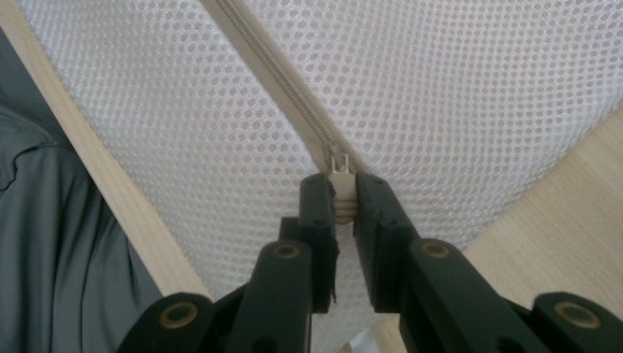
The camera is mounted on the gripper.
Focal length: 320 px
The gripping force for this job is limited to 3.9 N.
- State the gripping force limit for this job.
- The gripping force limit is 3.9 N.
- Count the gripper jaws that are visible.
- two
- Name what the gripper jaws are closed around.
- the beige end of a zipper
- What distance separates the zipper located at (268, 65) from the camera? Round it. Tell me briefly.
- Estimated at 11 centimetres.
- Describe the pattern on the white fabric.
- small honeycomb-like holes
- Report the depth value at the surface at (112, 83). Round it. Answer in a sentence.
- Its depth is about 13 centimetres.
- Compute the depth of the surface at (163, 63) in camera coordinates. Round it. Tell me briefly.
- 12 centimetres.
